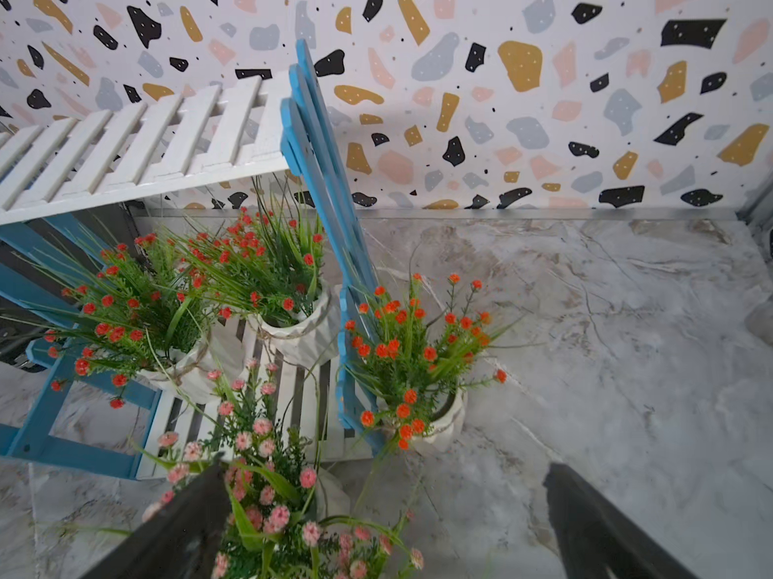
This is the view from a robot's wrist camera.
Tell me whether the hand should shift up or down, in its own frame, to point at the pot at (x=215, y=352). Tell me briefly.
The gripper should go down.
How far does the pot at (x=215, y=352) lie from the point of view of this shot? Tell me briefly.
Estimated at 37.5 centimetres.
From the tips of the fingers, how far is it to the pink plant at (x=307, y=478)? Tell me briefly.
About 14.5 centimetres straight-line.
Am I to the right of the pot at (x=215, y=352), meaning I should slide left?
Yes
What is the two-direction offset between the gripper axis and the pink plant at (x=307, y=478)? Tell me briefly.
It's 5.3 centimetres to the left and 10.8 centimetres down.
